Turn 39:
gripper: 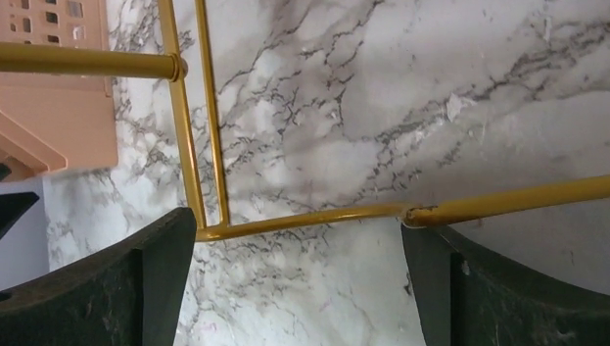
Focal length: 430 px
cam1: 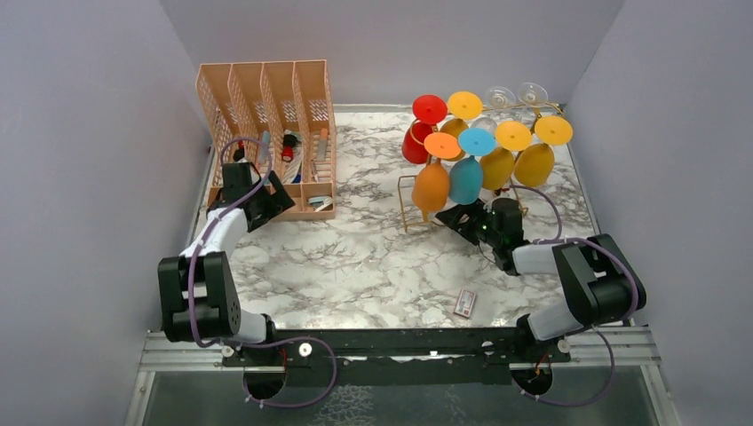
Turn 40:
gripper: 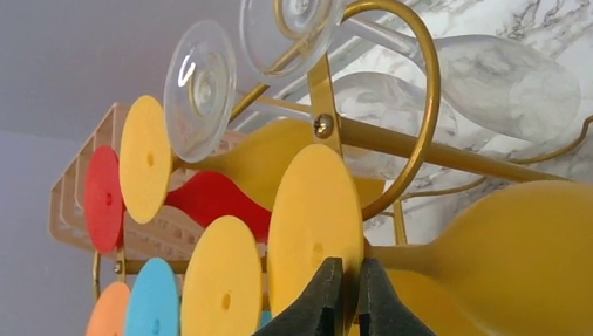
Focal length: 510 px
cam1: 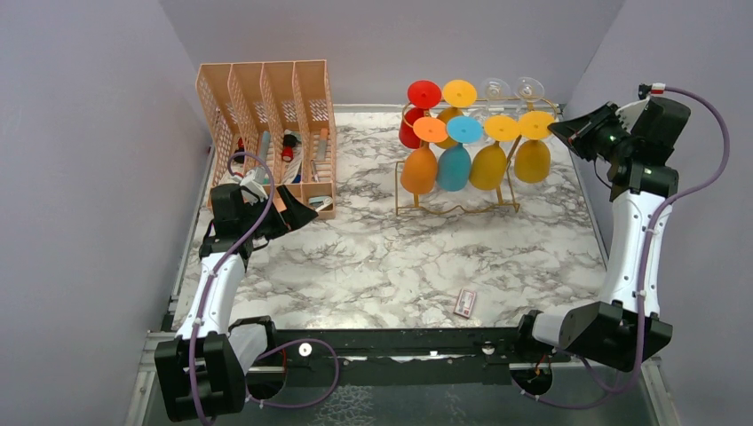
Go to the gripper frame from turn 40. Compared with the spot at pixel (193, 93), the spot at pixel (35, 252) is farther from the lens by 26.8 inches.
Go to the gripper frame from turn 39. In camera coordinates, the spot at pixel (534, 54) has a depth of 4.6 inches.
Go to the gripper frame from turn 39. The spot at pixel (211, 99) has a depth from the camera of 10.0 inches.
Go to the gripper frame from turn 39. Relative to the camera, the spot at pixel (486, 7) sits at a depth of 5.0 inches.
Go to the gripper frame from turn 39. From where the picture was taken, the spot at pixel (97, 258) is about 4.0 inches away.
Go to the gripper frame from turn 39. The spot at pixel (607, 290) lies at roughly 4.2 inches from the camera.
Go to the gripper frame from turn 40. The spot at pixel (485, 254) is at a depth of 7.2 inches.
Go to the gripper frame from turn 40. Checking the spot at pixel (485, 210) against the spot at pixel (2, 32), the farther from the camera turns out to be the spot at pixel (2, 32).
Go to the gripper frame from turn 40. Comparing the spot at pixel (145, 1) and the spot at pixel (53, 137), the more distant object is the spot at pixel (53, 137).
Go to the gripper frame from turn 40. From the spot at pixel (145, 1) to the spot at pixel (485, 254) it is 23.9 inches.
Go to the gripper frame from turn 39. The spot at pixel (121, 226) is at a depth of 15.7 inches.
